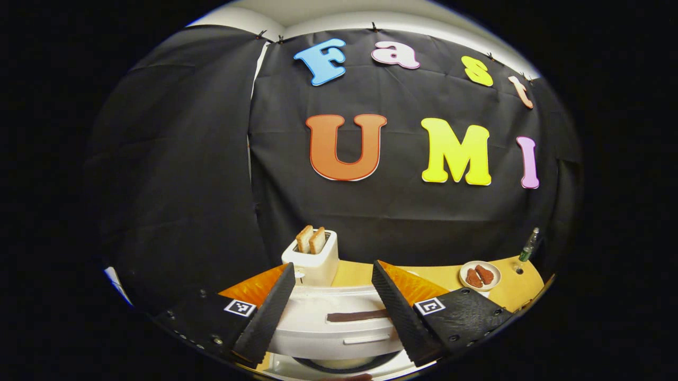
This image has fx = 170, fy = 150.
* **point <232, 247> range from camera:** 22.0 in.
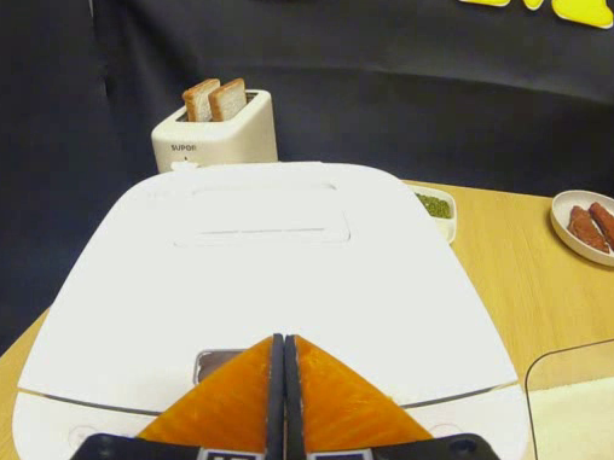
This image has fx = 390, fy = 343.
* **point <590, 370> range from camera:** 11.2 in.
